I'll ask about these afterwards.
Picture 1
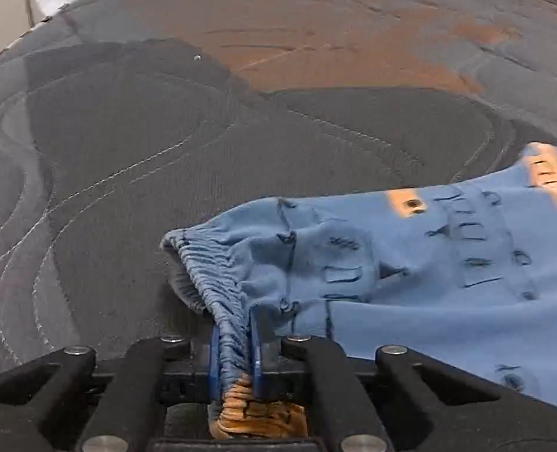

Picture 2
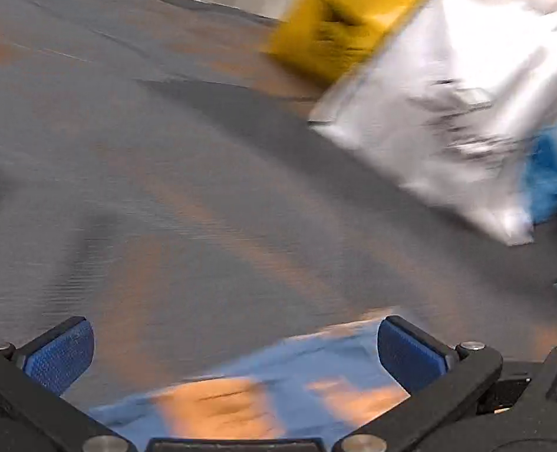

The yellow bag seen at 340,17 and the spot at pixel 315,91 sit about 161 mm from each other.
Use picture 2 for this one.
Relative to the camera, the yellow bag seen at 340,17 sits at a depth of 658 mm.
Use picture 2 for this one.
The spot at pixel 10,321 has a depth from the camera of 200 mm.
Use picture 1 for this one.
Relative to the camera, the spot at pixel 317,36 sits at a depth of 550 mm.
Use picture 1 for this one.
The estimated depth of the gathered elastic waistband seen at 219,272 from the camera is 157 mm.
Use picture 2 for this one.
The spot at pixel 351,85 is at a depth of 585 mm.
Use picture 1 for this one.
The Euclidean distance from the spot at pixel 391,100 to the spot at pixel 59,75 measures 379 mm.
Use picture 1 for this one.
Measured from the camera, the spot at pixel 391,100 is 394 mm away.
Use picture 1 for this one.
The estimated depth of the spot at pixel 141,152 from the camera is 326 mm.
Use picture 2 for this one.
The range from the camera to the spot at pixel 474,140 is 509 mm.
